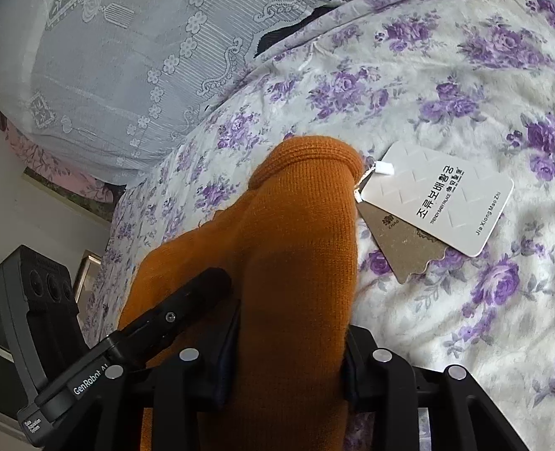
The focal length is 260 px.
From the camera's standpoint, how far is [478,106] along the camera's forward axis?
0.355ft

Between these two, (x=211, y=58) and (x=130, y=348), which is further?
(x=211, y=58)

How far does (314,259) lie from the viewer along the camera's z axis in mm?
92

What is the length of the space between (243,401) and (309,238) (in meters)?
0.064

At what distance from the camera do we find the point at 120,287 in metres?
0.515

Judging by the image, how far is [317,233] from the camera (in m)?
0.096

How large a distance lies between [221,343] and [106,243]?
5.629 ft

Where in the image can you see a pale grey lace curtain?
(118,53)

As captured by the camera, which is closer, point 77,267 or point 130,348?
point 130,348

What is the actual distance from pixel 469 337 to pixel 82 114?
0.913 m

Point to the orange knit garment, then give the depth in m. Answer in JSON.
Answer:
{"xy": [298, 292], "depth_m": 0.089}

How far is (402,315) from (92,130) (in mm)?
899

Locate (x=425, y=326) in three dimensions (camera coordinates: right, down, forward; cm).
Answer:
(6.2, 4.1, 9.0)

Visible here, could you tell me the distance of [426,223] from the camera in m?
0.111

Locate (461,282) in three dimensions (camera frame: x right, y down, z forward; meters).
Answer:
(0.077, 0.023, 0.086)

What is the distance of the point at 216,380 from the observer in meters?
0.068

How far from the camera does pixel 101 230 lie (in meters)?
1.399

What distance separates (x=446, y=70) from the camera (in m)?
0.135

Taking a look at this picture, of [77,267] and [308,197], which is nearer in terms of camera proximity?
[308,197]

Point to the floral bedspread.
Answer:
[494,82]
